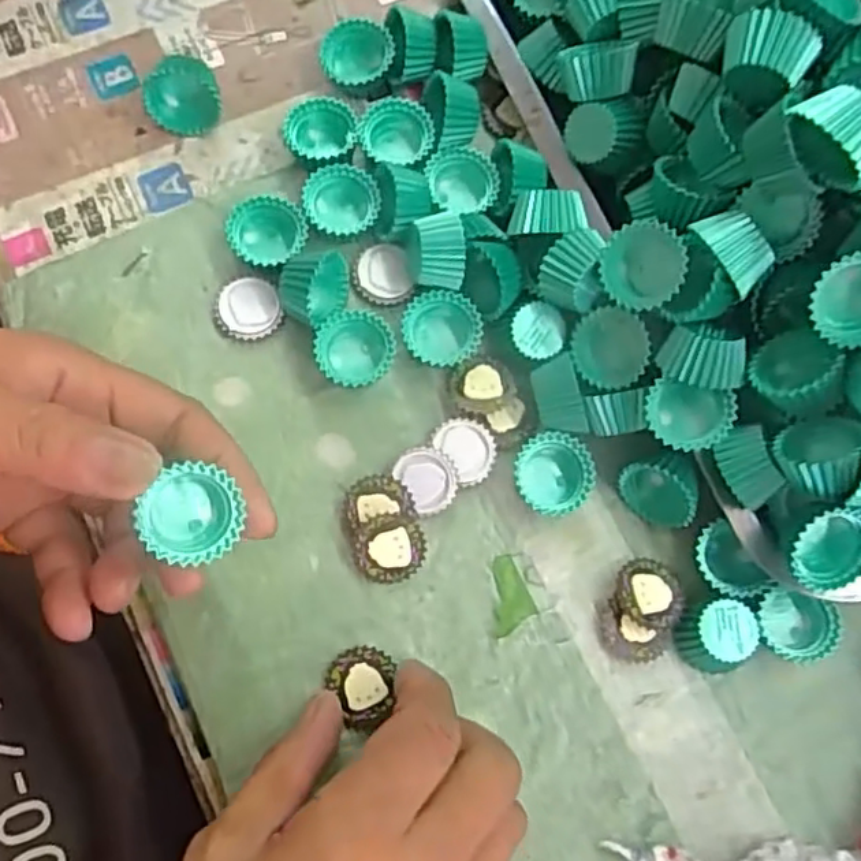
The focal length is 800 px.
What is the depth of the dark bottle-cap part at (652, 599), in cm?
31.9
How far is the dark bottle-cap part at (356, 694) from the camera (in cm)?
30.6
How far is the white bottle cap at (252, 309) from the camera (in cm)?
33.6
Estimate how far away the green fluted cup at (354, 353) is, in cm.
33.1
